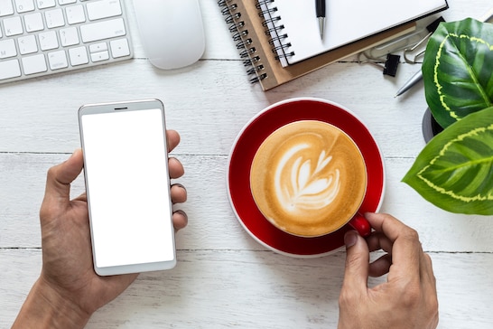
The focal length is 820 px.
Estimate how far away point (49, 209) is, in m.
0.739
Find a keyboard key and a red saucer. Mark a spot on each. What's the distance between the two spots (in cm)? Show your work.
Keyboard key: at (102, 30), depth ≈ 77.0 cm
Red saucer: at (254, 143), depth ≈ 77.5 cm
Difference in the image plane ≈ 17.7 cm
Depth difference = 77.5 - 77.0 = 0.5 cm
Distance = √(difference in the image plane² + depth difference²) = √(17.7² + 0.5²) = 17.7 cm
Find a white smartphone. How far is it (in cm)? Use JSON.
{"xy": [127, 186], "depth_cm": 75.2}
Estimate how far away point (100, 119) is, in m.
0.745
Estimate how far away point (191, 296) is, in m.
0.799
